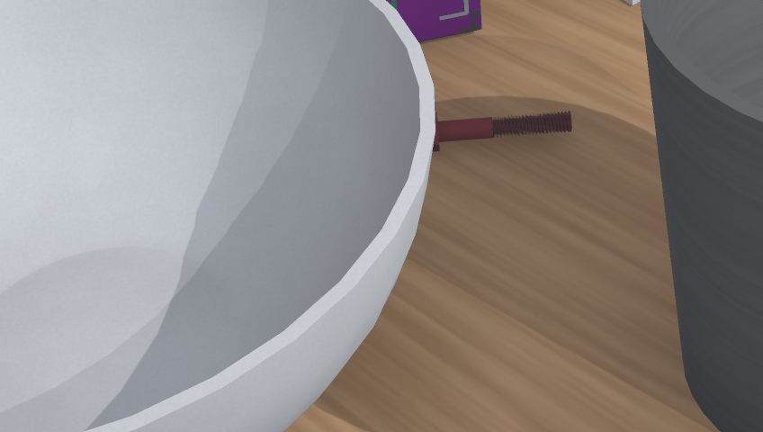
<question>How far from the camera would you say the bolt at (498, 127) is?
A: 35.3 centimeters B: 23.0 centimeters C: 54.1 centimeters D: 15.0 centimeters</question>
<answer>A</answer>
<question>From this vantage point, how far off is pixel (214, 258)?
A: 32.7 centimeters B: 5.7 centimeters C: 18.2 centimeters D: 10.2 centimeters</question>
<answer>A</answer>
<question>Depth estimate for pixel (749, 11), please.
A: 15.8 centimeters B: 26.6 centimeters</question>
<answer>B</answer>
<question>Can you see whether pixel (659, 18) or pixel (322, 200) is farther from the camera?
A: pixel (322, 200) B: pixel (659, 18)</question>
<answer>A</answer>
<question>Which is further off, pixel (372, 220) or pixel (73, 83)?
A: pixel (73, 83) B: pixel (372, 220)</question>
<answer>A</answer>
